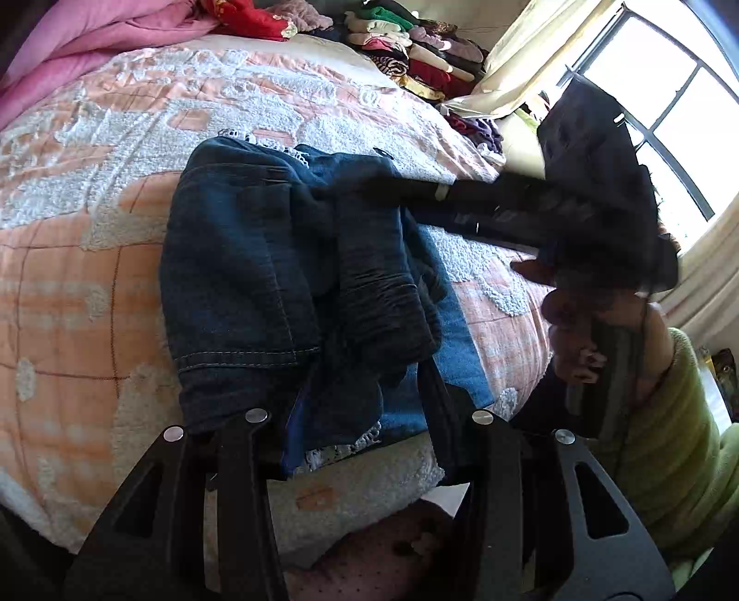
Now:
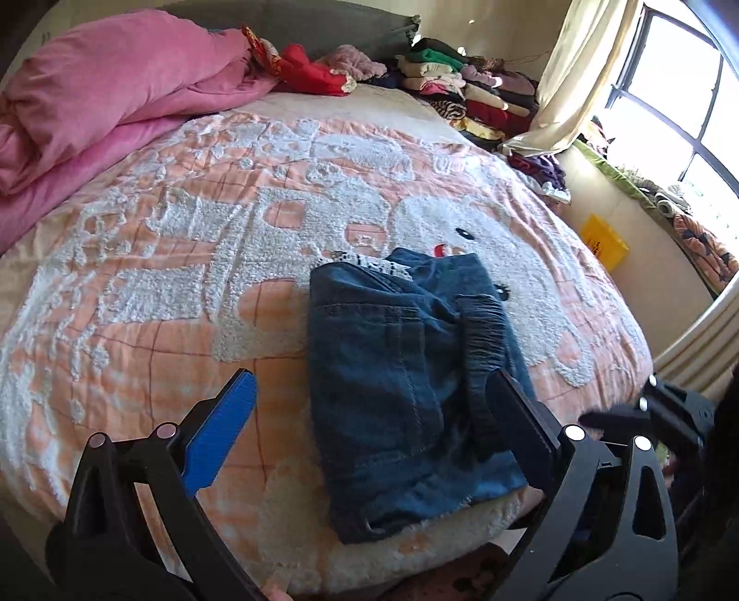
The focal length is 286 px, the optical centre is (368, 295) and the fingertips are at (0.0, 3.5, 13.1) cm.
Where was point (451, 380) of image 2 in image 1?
[328, 269]
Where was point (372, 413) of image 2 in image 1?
[225, 297]
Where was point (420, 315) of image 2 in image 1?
[288, 177]
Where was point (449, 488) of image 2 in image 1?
[339, 414]
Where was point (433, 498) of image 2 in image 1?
[318, 424]
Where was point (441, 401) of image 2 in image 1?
[314, 293]
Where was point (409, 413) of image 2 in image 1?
[271, 298]
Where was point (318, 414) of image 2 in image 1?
[165, 300]
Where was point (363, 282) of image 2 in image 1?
[229, 144]
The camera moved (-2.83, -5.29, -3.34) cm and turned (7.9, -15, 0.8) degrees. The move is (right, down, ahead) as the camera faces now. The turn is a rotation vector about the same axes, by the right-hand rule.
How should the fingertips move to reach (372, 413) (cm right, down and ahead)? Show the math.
Match in image 1: (225, 297)
Lens distortion: too large to triangulate
Estimated depth: about 14.9 cm
Right of the camera: about 0.2 cm
Down from the camera: about 6.6 cm
From the fingertips = (right, down, depth) - fingertips = (0.2, 6.6, 14.9) - (0.0, 3.5, 13.1) = (0.2, 3.1, 1.8) cm
Between the fingers? no
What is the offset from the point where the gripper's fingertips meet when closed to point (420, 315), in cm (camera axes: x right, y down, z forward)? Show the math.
Match in image 1: (288, 177)
Lens distortion: small
Without the rotation = (288, 177) rotated by (-7.9, 15, -0.8) degrees = (365, 225)
Disparity in y = 225 - 315 = -90 px
Pixels from centre = 225 - 295 = -70 px
Depth = (focal length * move down - pixels from centre * move ahead) / disparity = (286 * (-5.29) - (-70) * (-3.34)) / (-90) = (-1512.94 - 233.8) / (-90) = -1746.74 / (-90) = 19.4 cm
Right of the camera = (x - centre x) * depth / focal length = (420 - 368) * 19.4 / 286 = 3.5 cm
Down from the camera = (y - centre y) * depth / focal length = (315 - 295) * 19.4 / 286 = 1.4 cm
From the fingertips = (right, down, depth) - fingertips = (3.5, 1.4, 19.4) - (0.0, 3.5, 13.1) = (3.5, -2.1, 6.3) cm
Between the fingers? no
